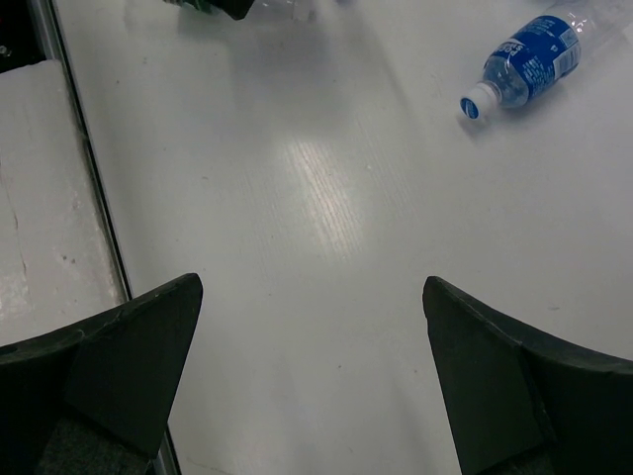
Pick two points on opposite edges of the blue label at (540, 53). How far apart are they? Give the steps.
Real size ~ 6.7 cm
Edge pixels: (517, 72), (572, 29)
Size in pixels = sqrt((572 - 517)**2 + (72 - 29)**2) = 70 px
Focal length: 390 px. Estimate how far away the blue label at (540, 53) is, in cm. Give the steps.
Depth = focal length * real size / size in pixels = 390 * 6.7 / 70 = 37.3 cm
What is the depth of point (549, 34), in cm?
36.5
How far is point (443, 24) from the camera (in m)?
0.439
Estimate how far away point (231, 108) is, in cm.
43.5
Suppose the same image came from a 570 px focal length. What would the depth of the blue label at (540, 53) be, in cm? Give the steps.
Depth = focal length * real size / size in pixels = 570 * 6.7 / 70 = 54.6 cm
